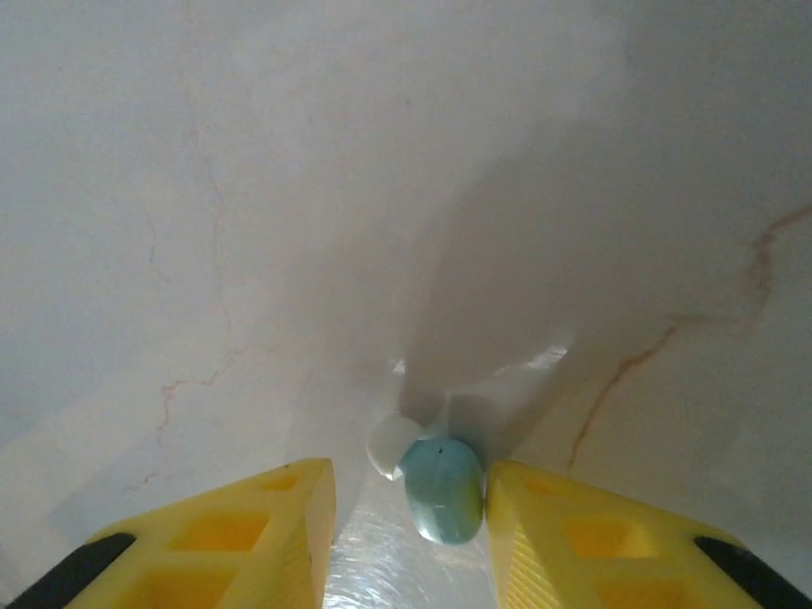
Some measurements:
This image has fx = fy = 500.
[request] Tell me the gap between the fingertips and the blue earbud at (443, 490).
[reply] 0.007 meters
